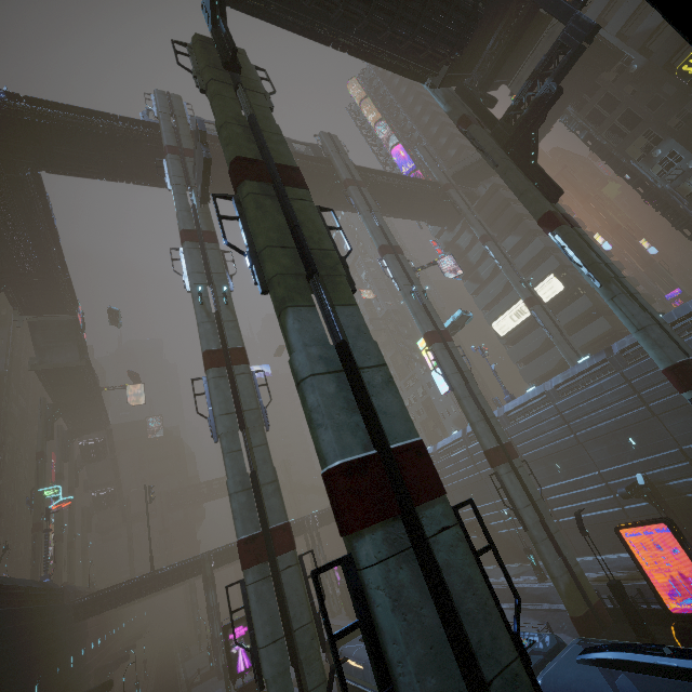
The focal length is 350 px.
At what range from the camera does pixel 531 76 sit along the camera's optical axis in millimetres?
18812

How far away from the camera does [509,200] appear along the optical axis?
4638 centimetres

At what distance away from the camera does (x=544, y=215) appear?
17781mm

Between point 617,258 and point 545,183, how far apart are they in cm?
5529

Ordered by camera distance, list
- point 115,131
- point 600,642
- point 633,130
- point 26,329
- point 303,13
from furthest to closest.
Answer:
point 26,329 → point 633,130 → point 115,131 → point 600,642 → point 303,13

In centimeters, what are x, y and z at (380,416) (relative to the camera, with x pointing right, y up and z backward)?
(69, -143, -698)

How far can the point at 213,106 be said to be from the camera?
11.6 meters

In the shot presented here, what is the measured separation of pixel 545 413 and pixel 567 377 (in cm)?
379

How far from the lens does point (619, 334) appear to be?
121ft

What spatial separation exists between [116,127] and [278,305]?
30243 mm

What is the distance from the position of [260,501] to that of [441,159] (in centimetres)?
5378

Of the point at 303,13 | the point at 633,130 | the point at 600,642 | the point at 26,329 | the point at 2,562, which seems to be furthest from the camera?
the point at 26,329

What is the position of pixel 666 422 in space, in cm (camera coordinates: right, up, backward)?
(2254, -536, -2433)

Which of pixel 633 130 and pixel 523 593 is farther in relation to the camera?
pixel 633 130

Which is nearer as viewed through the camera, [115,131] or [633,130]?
[115,131]

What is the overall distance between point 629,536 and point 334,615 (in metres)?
34.2

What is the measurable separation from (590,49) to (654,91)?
25.5 ft

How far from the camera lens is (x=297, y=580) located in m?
13.9

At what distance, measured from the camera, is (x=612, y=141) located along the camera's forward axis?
3469cm

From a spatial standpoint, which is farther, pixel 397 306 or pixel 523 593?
pixel 397 306

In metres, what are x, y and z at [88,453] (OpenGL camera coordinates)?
(-46.23, -19.29, -62.03)

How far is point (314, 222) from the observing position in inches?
382

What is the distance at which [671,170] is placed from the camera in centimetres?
3102
